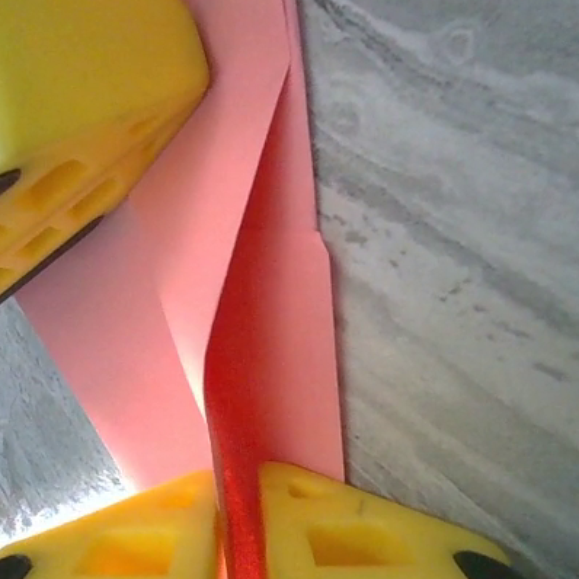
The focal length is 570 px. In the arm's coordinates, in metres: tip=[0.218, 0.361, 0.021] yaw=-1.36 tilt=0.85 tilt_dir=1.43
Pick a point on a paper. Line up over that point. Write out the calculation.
Paper: pixel (258, 294)
Spot straight below the gripper: (244, 493)
Gap right in the picture: about 0.002 m
Gap up in the picture: about 0.034 m
Picture right, in the arm's axes = (cos(yaw), sin(yaw)) = (cos(-1.36), sin(-1.36)) = (0.209, -0.978)
Picture up, in the arm's axes = (-sin(yaw), cos(yaw)) = (0.978, 0.209)
Move = gap right * picture right + gap up * picture up = 0.002 * (0.209, -0.978) + 0.034 * (0.978, 0.209) = (0.034, 0.005) m
New position = tip + move = (0.218, 0.361) + (0.034, 0.005) = (0.252, 0.366) m
Length of the move = sqrt(0.034^2 + 0.005^2) = 0.034 m
Lined up before moving (within 0.02 m)? 0.034 >= 0.02, so no
